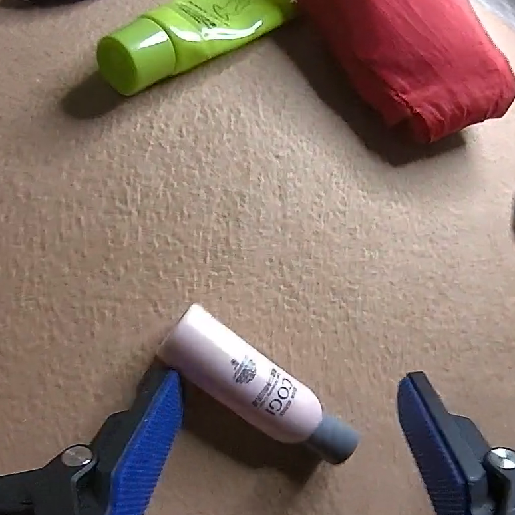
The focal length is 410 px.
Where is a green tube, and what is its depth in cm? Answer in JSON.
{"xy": [213, 20], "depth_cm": 15.0}
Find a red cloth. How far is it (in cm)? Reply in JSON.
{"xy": [394, 14], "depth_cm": 16.4}
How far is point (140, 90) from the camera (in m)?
0.148
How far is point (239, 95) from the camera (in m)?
0.165
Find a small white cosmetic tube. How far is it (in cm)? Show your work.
Pixel: (213, 357)
Endpoints: (242, 417), (280, 367)
Apparent size = √((280 - 242)² + (417 - 367)²) = 63 px
Real size ≈ 1.9 cm
Depth = focal length × real size / apparent size = 410 × 1.9 / 63 = 12.4 cm
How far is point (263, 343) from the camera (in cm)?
14.1
